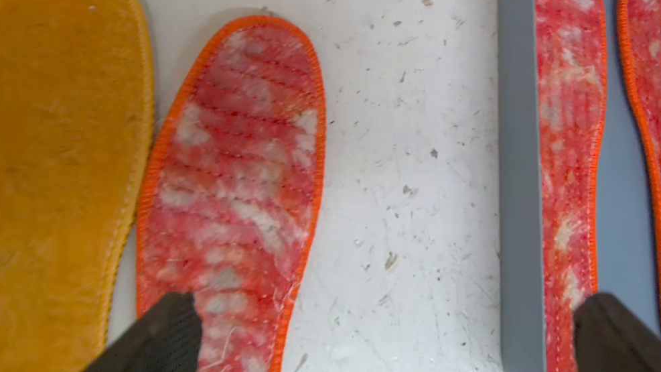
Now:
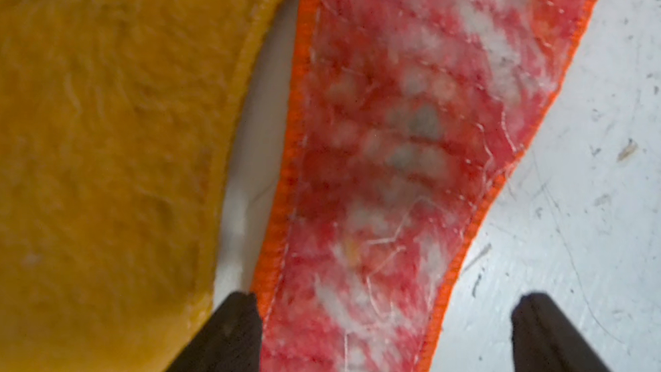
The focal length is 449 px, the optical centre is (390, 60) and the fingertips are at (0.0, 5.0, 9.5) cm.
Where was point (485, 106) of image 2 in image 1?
[264, 258]
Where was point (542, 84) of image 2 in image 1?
[297, 234]
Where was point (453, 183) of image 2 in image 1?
[257, 313]
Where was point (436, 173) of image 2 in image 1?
[243, 309]
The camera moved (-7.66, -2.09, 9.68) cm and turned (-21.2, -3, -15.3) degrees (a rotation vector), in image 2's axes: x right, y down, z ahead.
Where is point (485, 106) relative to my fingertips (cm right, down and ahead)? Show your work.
In image 1: (264, 258)
Lens distortion: small
Corrected for the turn = (264, 258) rotated by (21.2, 3, 15.3) degrees = (275, 48)
Disparity in x = 275 - 485 = -210 px
Pixels from centre = 275 - 390 = -115 px
Depth = (focal length * move right - pixels from centre * move ahead) / disparity = (449 * (-7.66) - (-115) * 9.68) / (-210) = (-3439.34 - (-1113.2)) / (-210) = -2326.14 / (-210) = 11.1 cm
Right of the camera = (x - centre x) * depth / focal length = (485 - 390) * 11.1 / 449 = 2.3 cm
Down from the camera = (y - centre y) * depth / focal length = (106 - 60) * 11.1 / 449 = 1.1 cm
From the fingertips = (right, down, depth) - fingertips = (2.3, 1.1, 11.1) - (0.0, 5.0, 9.5) = (2.3, -3.9, 1.6) cm
Between the fingers? no
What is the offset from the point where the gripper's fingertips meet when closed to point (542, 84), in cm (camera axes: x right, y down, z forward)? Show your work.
In image 1: (297, 234)
Lens distortion: small
Corrected for the turn = (297, 234) rotated by (21.2, 3, 15.3) degrees = (308, 36)
Disparity in x = 308 - 542 = -234 px
Pixels from centre = 308 - 390 = -82 px
Depth = (focal length * move right - pixels from centre * move ahead) / disparity = (449 * (-7.66) - (-82) * 9.68) / (-234) = (-3439.34 - (-793.76)) / (-234) = -2645.58 / (-234) = 11.3 cm
Right of the camera = (x - centre x) * depth / focal length = (542 - 390) * 11.3 / 449 = 3.8 cm
Down from the camera = (y - centre y) * depth / focal length = (84 - 60) * 11.3 / 449 = 0.6 cm
From the fingertips = (right, down, depth) - fingertips = (3.8, 0.6, 11.3) - (0.0, 5.0, 9.5) = (3.8, -4.4, 1.8) cm
Between the fingers? no
